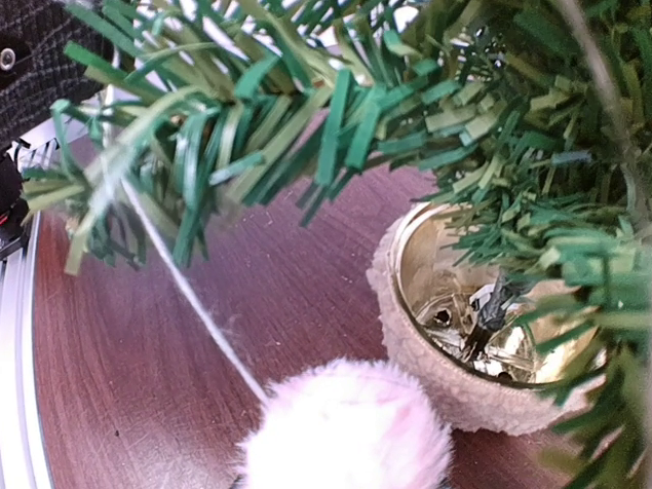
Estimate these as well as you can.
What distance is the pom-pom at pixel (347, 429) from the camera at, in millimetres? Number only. 55
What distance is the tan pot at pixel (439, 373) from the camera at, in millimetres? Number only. 97
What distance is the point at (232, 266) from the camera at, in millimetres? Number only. 220
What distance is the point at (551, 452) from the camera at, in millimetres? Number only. 120
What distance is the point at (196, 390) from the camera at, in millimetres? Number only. 161
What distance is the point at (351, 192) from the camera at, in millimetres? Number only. 265
